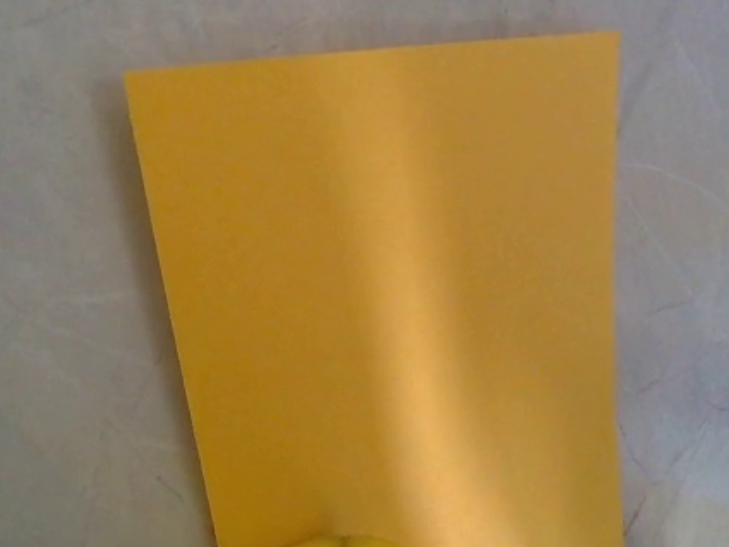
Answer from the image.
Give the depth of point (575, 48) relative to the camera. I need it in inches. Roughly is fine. 5 in.
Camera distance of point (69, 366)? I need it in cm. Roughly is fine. 7 cm.
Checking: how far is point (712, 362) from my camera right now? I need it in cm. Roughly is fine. 18 cm.
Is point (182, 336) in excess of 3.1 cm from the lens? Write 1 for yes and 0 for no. 1
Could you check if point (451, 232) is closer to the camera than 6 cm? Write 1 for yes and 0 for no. 0
